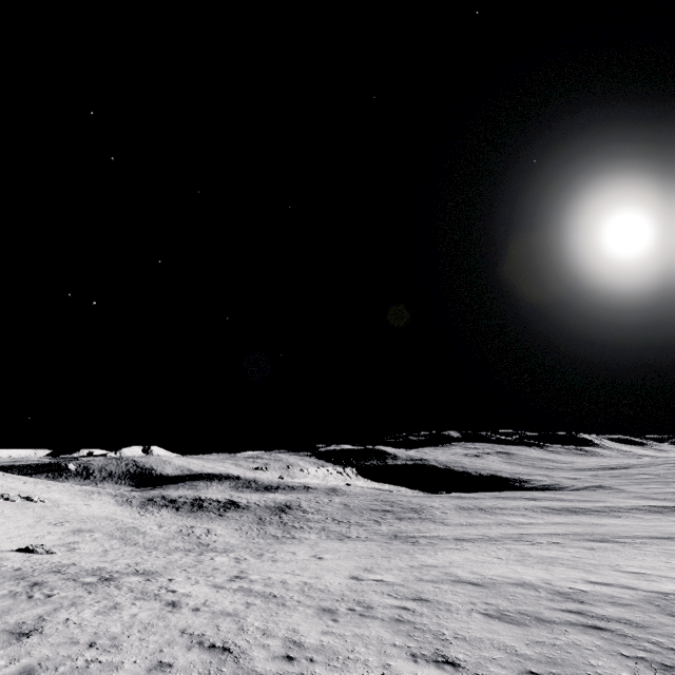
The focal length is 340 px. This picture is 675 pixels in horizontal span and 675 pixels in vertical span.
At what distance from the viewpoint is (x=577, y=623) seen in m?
7.59

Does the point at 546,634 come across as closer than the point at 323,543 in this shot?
Yes

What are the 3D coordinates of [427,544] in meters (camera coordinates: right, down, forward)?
(6.09, 13.99, 22.78)

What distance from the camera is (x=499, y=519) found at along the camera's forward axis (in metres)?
41.2

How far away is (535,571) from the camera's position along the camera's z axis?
13148mm

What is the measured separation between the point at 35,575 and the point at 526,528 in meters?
35.4

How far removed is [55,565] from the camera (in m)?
15.9

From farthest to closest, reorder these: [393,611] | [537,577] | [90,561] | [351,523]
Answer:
[351,523], [90,561], [537,577], [393,611]

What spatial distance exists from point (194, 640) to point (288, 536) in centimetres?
3009

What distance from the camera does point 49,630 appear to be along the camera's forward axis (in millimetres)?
7004

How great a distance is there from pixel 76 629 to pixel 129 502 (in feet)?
185

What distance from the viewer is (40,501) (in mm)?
39938

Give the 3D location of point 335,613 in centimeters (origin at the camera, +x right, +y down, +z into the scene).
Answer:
(-4, 688, 842)

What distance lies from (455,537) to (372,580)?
1749 centimetres

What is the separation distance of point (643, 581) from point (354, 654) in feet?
36.6

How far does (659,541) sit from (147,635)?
2594cm

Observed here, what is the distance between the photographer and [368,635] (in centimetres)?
694

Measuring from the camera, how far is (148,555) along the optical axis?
22.5m

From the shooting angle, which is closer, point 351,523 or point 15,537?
point 15,537

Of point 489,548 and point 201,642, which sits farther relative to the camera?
point 489,548

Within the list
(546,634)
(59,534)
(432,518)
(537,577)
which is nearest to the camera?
(546,634)

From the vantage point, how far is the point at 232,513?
48.1 m

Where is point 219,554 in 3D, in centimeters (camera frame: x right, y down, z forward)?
(-830, 1530, 2383)
